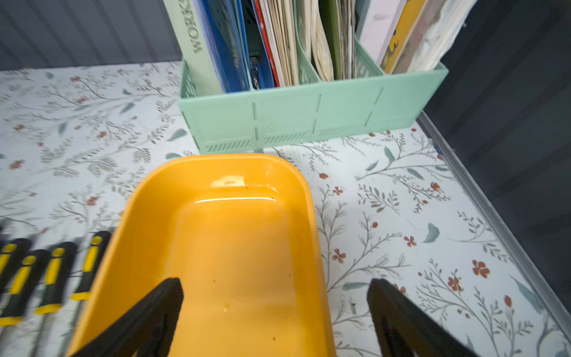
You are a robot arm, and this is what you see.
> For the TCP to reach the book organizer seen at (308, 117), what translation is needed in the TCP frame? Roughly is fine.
0.04 m right, then 0.03 m up, then 0.21 m forward
